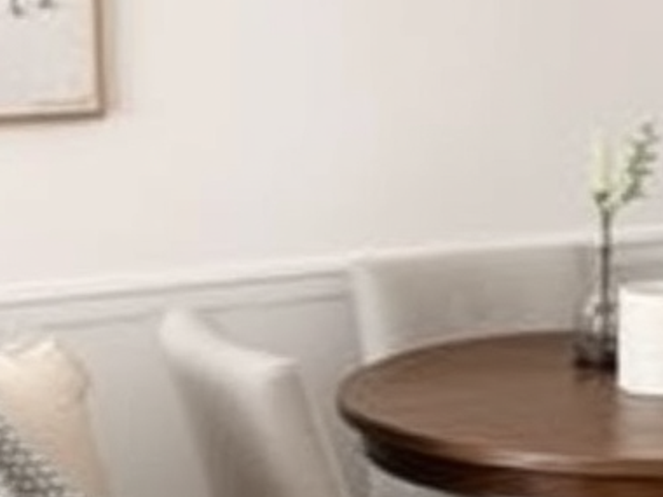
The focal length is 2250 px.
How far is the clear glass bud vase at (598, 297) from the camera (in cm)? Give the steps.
Edge pixels: (602, 215), (597, 374)
Physical size: about 27.0 cm
Size in pixels = sqrt((602 - 597)^2 + (374 - 215)^2) = 159 px
Distance from the camera = focal length * physical size / size in pixels = 2250 * 27.0 / 159 = 382.1 cm
